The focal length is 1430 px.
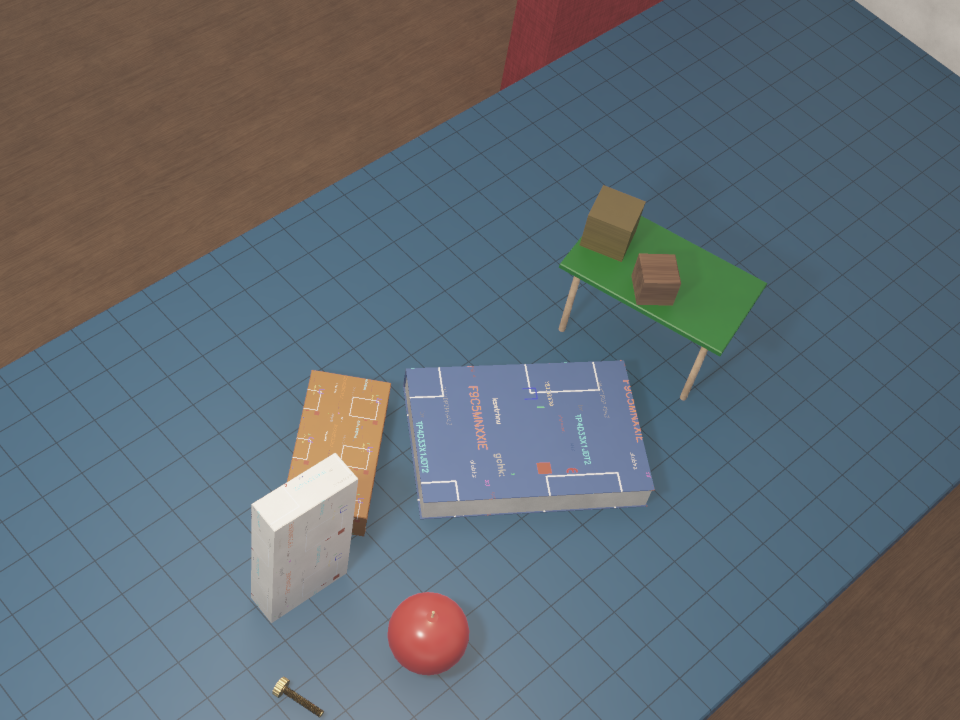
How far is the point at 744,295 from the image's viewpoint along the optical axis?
5.097ft

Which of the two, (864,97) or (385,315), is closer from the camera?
(385,315)

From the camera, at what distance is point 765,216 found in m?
1.787

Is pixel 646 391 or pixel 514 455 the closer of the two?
pixel 514 455

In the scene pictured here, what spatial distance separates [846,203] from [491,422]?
610 millimetres

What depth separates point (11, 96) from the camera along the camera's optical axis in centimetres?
263.3

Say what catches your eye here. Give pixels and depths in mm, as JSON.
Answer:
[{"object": "bolt", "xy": [294, 696], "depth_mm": 1330}, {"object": "box", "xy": [302, 536], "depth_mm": 1284}]

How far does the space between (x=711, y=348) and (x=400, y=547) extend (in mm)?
386

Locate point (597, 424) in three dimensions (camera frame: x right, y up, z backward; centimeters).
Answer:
(12.5, -6.9, -152.7)

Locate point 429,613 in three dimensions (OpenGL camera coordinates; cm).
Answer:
(-4.7, -23.6, -133.2)

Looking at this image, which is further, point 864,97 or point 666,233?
point 864,97

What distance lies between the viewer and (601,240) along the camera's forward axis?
154.5 cm

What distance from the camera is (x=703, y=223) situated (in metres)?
1.766

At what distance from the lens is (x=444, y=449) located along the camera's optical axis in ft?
4.865

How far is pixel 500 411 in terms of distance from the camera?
59.84 inches

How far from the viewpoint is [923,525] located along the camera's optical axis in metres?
2.346

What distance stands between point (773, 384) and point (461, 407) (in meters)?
0.374

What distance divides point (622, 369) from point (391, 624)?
408 mm
